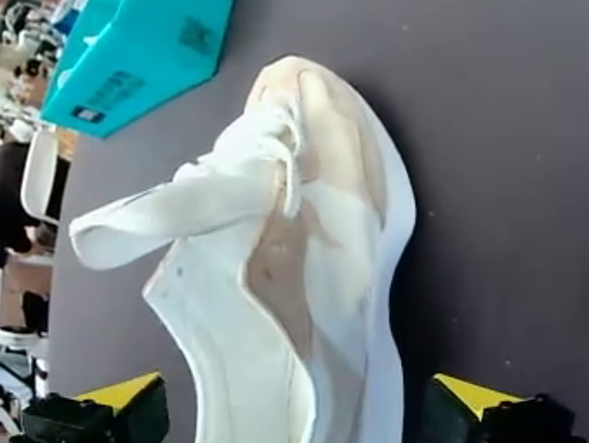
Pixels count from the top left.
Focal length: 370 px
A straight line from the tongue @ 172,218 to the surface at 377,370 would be 129mm long.
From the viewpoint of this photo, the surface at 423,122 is 227mm away.
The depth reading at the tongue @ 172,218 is 120mm.
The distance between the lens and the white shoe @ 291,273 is 148mm.
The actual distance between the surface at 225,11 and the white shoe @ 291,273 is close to 399mm.
